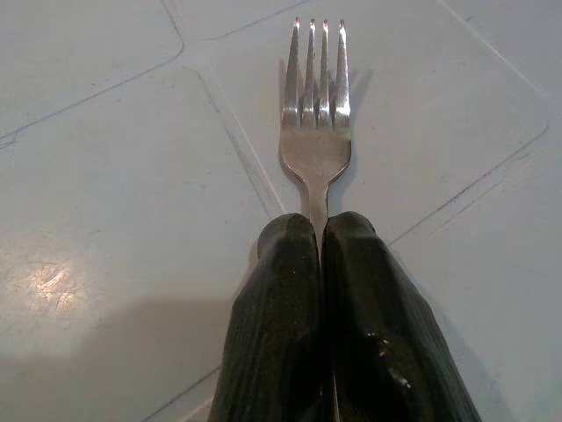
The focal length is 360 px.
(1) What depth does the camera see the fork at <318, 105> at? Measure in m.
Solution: Approximately 0.125 m
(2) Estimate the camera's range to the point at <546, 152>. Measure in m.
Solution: Approximately 0.121 m
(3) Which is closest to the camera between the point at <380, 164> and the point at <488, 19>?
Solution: The point at <380, 164>
